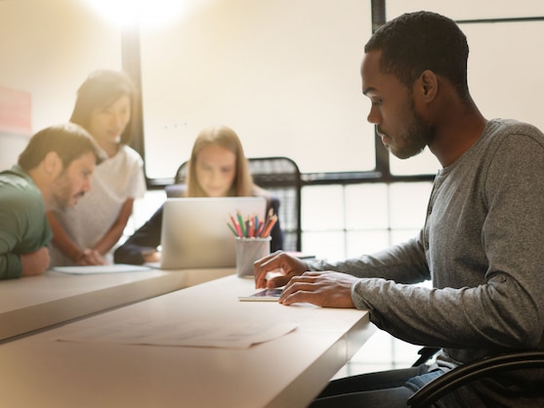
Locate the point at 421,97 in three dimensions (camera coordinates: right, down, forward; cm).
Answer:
(29, -21, 134)

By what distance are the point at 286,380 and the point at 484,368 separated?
41 cm

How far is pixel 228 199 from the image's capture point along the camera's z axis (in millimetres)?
2125

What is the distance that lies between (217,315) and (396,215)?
2.69 meters

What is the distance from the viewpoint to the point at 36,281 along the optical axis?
1.89 meters

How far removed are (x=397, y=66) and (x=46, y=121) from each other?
3252mm

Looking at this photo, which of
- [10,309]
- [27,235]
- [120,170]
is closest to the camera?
[10,309]

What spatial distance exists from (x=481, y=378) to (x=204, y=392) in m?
0.55

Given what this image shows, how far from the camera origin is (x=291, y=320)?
1.20 metres

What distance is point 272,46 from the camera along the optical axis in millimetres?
3836

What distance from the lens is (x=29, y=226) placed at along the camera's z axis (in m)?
2.12

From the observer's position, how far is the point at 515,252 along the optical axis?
108cm

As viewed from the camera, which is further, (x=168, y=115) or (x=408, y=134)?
(x=168, y=115)

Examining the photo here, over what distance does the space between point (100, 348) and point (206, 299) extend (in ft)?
1.74

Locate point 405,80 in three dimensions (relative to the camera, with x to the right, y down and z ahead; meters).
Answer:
(0.26, -0.24, 1.35)

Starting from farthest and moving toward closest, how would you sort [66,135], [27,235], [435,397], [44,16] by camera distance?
[44,16]
[66,135]
[27,235]
[435,397]

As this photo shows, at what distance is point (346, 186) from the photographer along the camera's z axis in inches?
150

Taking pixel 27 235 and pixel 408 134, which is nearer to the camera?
pixel 408 134

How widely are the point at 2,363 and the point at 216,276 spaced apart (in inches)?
48.3

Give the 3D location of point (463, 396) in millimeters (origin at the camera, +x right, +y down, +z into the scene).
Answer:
(326, 329, 1187)

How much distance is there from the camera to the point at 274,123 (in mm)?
3846

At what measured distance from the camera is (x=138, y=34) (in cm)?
404
